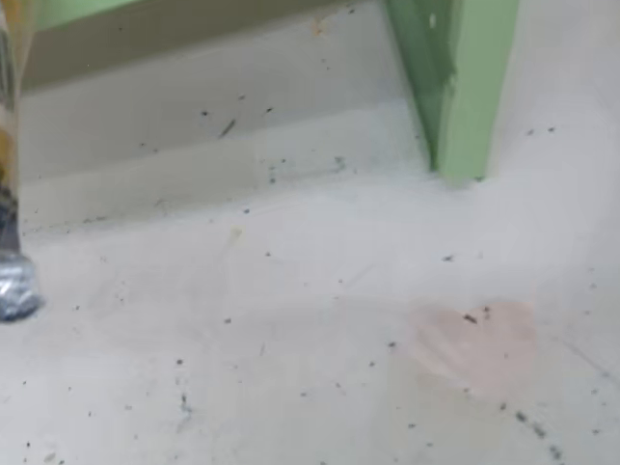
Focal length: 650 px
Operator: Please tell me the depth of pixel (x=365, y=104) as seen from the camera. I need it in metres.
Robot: 0.285
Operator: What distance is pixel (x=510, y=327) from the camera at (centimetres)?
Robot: 23.9
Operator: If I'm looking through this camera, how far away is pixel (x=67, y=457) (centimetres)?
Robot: 21.8
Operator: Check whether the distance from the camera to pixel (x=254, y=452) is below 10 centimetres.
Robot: no
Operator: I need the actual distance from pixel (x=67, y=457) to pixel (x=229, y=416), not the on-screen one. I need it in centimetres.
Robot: 6.0
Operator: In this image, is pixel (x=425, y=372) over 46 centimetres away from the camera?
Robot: no
